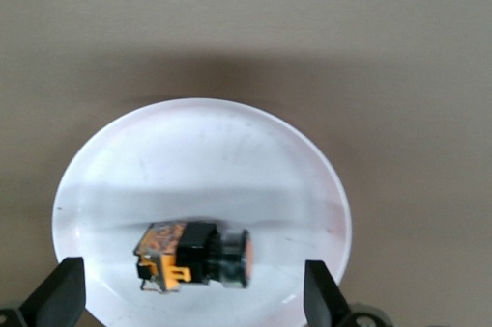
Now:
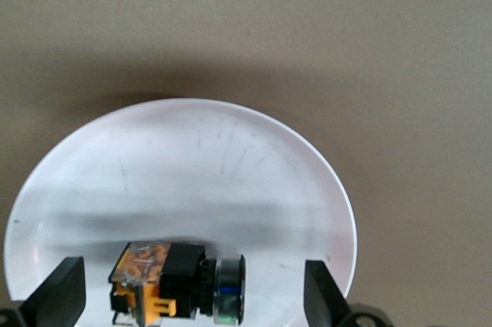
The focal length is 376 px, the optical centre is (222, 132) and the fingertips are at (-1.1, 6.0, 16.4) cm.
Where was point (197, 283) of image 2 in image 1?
[206, 253]
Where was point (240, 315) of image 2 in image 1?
[244, 280]
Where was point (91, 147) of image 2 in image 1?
[112, 145]
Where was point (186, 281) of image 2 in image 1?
[197, 252]
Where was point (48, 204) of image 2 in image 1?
[84, 193]
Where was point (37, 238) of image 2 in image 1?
[77, 221]
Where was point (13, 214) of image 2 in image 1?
[56, 203]
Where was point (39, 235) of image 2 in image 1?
[79, 219]
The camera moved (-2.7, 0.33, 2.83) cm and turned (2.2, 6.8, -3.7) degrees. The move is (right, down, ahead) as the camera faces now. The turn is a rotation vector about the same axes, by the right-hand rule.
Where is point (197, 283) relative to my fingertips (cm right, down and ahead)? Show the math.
Same point in image 1: (206, 253)
Lens distortion: small
Corrected for the turn = (206, 253) rotated by (-2.2, -6.8, 3.7) degrees = (152, 268)
Parallax in x = 152 - 197 = -45 px
Pixels from centre = 152 - 222 = -70 px
Depth = (focal length * move right - pixels from centre * move ahead) / parallax = (376 * (-2.7) - (-70) * 2.83) / (-45) = (-1015.2 - (-198.1)) / (-45) = -817.1 / (-45) = 18.2 cm
Right of the camera = (x - centre x) * depth / focal length = (197 - 222) * 18.2 / 376 = -1.2 cm
Down from the camera = (y - centre y) * depth / focal length = (283 - 132) * 18.2 / 376 = 7.3 cm
Offset = (right, down, depth) - fingertips = (-1.2, 7.3, 18.2) - (-1.1, 6.0, 16.4) = (-0.1, 1.3, 1.8) cm
Would closing now pinch that exact spot? no
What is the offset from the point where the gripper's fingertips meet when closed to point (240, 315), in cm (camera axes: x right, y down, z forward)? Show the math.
Same point in image 1: (244, 280)
Lens distortion: small
Corrected for the turn = (244, 280) rotated by (-2.2, -6.8, 3.7) degrees = (189, 297)
Parallax in x = 189 - 240 = -51 px
Pixels from centre = 189 - 222 = -33 px
Depth = (focal length * move right - pixels from centre * move ahead) / parallax = (376 * (-2.7) - (-33) * 2.83) / (-51) = (-1015.2 - (-93.39)) / (-51) = -921.81 / (-51) = 18.1 cm
Right of the camera = (x - centre x) * depth / focal length = (240 - 222) * 18.1 / 376 = 0.9 cm
Down from the camera = (y - centre y) * depth / focal length = (315 - 132) * 18.1 / 376 = 8.8 cm
Offset = (right, down, depth) - fingertips = (0.9, 8.8, 18.1) - (-1.1, 6.0, 16.4) = (2.0, 2.8, 1.7) cm
Would closing now pinch that exact spot? no
